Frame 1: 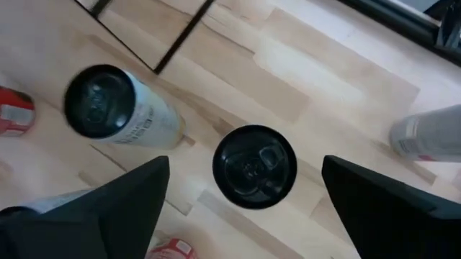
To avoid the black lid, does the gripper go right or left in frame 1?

right

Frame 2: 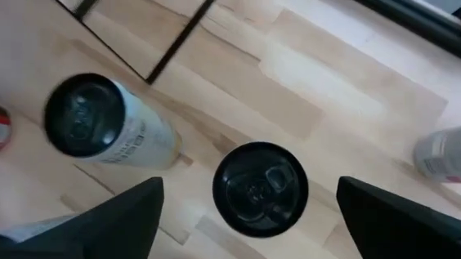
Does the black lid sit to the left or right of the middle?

left

